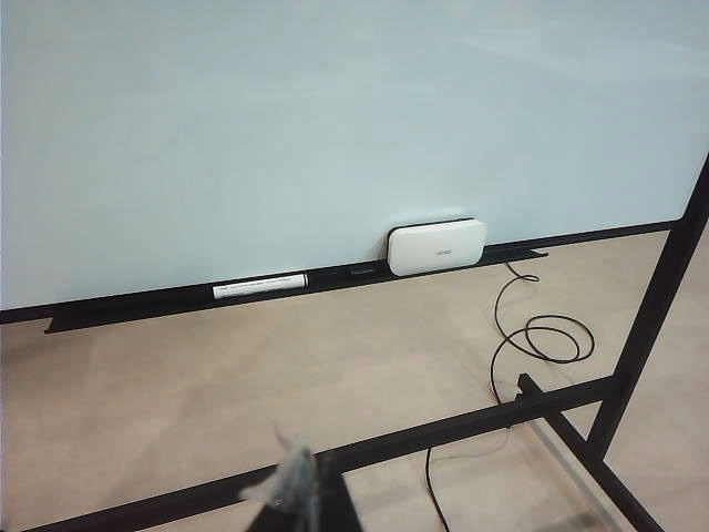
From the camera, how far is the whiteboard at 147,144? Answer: 47.7cm
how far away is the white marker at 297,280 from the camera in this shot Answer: 59.3cm
